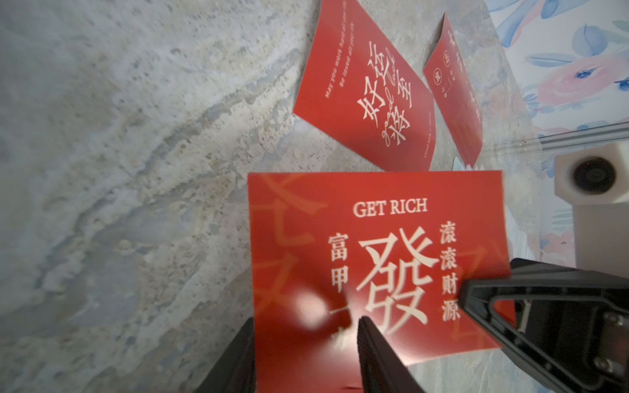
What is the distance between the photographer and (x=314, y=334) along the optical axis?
0.089 metres

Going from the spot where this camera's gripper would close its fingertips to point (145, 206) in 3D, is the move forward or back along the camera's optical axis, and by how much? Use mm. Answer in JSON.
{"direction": "back", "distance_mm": 19}

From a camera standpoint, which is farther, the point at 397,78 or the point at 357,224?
the point at 397,78

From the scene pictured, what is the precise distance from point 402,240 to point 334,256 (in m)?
0.037

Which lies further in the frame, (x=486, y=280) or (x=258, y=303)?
(x=486, y=280)

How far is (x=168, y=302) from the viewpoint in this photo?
8.0 centimetres

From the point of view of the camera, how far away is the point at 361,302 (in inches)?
3.86

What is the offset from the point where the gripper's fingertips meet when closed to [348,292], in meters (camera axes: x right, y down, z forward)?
(0.016, -0.013, 0.000)

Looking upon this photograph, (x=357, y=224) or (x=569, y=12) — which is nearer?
(x=357, y=224)

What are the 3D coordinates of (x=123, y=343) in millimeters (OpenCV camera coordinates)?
(-62, 44, 73)

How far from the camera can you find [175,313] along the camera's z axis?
82mm

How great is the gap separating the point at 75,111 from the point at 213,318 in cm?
8.1

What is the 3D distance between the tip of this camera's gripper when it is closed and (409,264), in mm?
55

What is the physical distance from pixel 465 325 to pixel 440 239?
47mm

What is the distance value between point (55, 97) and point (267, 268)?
8.1cm

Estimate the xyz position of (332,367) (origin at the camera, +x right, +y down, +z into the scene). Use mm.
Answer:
(9, 66, 93)

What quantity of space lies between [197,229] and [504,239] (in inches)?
6.44

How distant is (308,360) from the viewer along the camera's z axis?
89 mm

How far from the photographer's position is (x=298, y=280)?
0.088 m

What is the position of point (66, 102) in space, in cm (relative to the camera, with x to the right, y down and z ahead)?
(-7.3, -2.8, 6.6)

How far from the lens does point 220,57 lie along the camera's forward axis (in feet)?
0.303

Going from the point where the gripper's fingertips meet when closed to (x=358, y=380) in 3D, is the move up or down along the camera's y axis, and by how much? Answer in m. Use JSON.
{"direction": "down", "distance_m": 0.024}

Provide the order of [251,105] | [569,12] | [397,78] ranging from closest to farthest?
[251,105] < [397,78] < [569,12]

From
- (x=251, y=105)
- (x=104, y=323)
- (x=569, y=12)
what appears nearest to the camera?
(x=104, y=323)

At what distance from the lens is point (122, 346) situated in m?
0.073

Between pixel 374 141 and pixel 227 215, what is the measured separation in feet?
0.355

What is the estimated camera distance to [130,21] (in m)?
0.075
